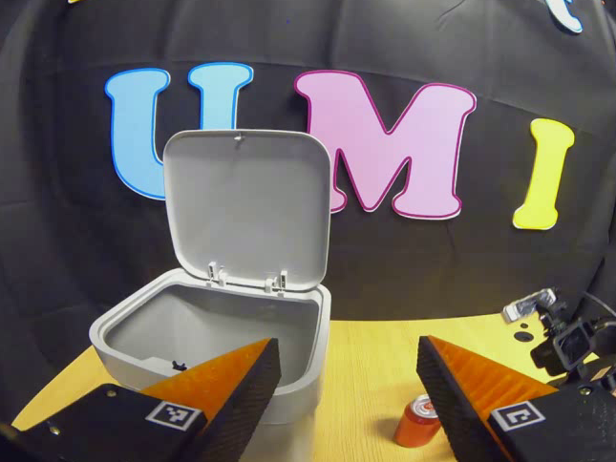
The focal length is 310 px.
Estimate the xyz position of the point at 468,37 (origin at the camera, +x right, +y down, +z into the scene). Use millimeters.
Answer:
(321, -454, 447)

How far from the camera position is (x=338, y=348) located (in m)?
0.62

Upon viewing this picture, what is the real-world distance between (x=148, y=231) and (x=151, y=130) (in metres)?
0.25

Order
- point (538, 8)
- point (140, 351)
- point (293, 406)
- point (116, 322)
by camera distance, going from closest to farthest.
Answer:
1. point (293, 406)
2. point (116, 322)
3. point (140, 351)
4. point (538, 8)

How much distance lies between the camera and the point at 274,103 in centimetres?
52.7

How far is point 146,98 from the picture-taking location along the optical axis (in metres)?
0.50

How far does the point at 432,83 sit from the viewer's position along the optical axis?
0.49 meters

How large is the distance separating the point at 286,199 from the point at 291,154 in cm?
5.5

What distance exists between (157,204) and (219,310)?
1.129 feet

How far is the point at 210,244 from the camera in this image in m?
0.35

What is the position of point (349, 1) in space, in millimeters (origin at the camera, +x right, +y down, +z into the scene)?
(63, -516, 441)

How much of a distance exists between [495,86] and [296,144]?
50.0 centimetres

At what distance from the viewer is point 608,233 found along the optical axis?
0.57 meters

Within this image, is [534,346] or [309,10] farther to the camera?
[534,346]

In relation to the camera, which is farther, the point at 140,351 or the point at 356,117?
the point at 356,117

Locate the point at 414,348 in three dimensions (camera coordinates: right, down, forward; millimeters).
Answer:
(224, 302, 602)

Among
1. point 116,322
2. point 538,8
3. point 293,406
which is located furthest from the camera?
point 538,8

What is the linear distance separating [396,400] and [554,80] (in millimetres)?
853

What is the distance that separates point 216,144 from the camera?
0.30m

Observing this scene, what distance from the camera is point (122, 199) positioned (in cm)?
60.0

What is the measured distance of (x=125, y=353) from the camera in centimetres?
24.4

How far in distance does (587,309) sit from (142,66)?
1419 mm

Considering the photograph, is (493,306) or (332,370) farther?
(493,306)
